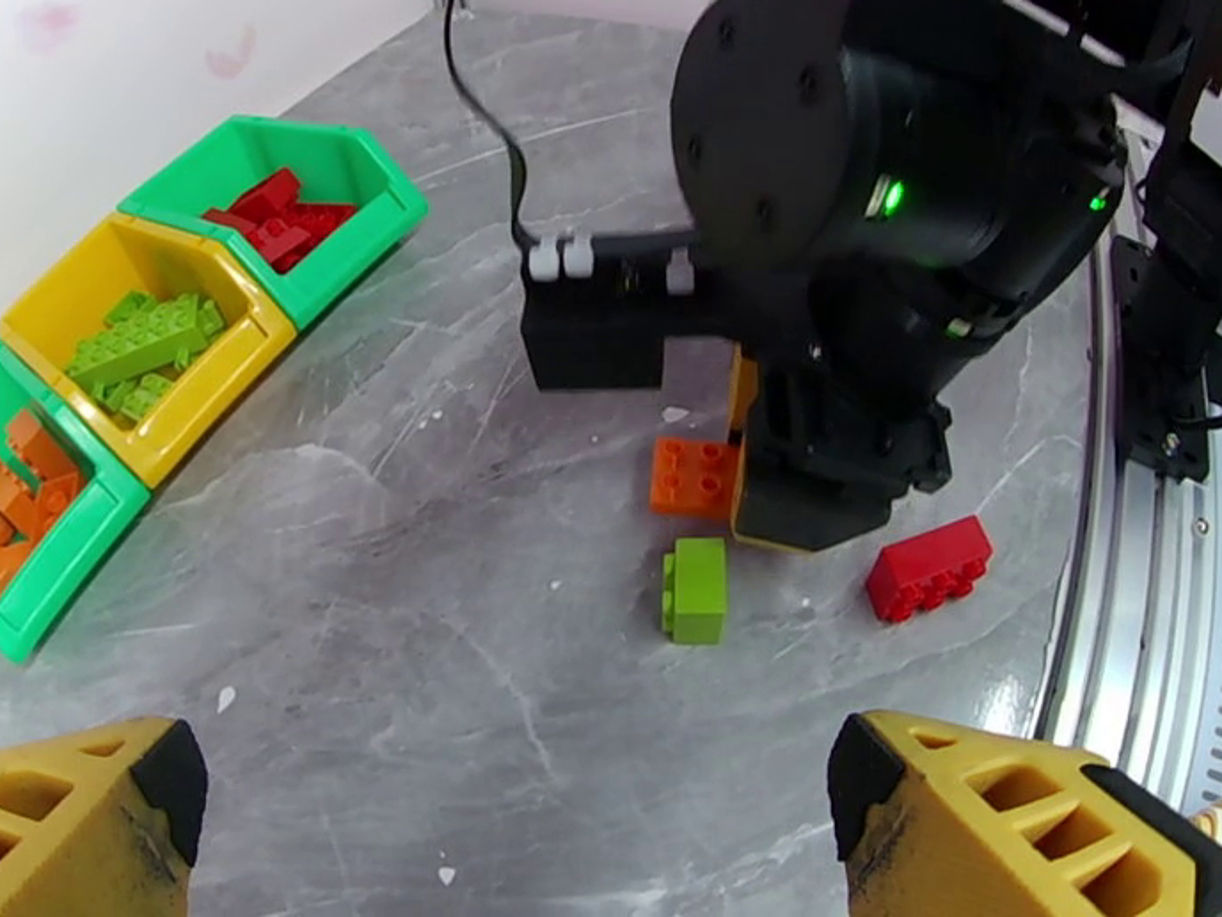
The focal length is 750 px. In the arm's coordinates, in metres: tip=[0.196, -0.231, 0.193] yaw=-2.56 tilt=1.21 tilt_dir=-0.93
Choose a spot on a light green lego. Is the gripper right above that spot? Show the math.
Light green lego: at (697, 592)
Spot straight below the gripper: (606, 871)
Offset right in the picture: about 0.041 m
Offset up in the picture: about 0.100 m
Picture right, in the arm's axes = (cos(yaw), sin(yaw)) = (cos(-2.56), sin(-2.56)) = (-0.836, -0.549)
Picture up, in the arm's axes = (-sin(yaw), cos(yaw)) = (0.549, -0.836)
Move = offset right * picture right + offset up * picture up = 0.041 * (-0.836, -0.549) + 0.100 * (0.549, -0.836) = (0.021, -0.106) m
Goal = tip + move = (0.196, -0.231) + (0.021, -0.106) = (0.217, -0.337) m
Length of the move = sqrt(0.021^2 + (-0.106)^2) = 0.108 m
Lined up (within 0.02 m)? 0.108 >= 0.02, so no
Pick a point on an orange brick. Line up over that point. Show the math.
Orange brick: at (691, 471)
Spot straight below the gripper: (606, 871)
Offset right in the picture: about 0.046 m
Offset up in the picture: about 0.158 m
Picture right, in the arm's axes = (cos(yaw), sin(yaw)) = (cos(-2.56), sin(-2.56)) = (-0.836, -0.549)
Picture up, in the arm's axes = (-sin(yaw), cos(yaw)) = (0.549, -0.836)
Move = offset right * picture right + offset up * picture up = 0.046 * (-0.836, -0.549) + 0.158 * (0.549, -0.836) = (0.048, -0.157) m
Goal = tip + move = (0.196, -0.231) + (0.048, -0.157) = (0.244, -0.388) m
Length of the move = sqrt(0.048^2 + (-0.157)^2) = 0.164 m
Lined up before moving (within 0.02 m)? 0.164 >= 0.02, so no
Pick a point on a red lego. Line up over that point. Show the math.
Red lego: at (938, 566)
Spot straight below the gripper: (606, 871)
Offset right in the picture: about 0.139 m
Offset up in the picture: about 0.093 m
Picture right, in the arm's axes = (cos(yaw), sin(yaw)) = (cos(-2.56), sin(-2.56)) = (-0.836, -0.549)
Picture up, in the arm's axes = (-sin(yaw), cos(yaw)) = (0.549, -0.836)
Move = offset right * picture right + offset up * picture up = 0.139 * (-0.836, -0.549) + 0.093 * (0.549, -0.836) = (-0.065, -0.154) m
Goal = tip + move = (0.196, -0.231) + (-0.065, -0.154) = (0.131, -0.385) m
Length of the move = sqrt((-0.065)^2 + (-0.154)^2) = 0.167 m
Lined up before moving (within 0.02 m)? 0.167 >= 0.02, so no
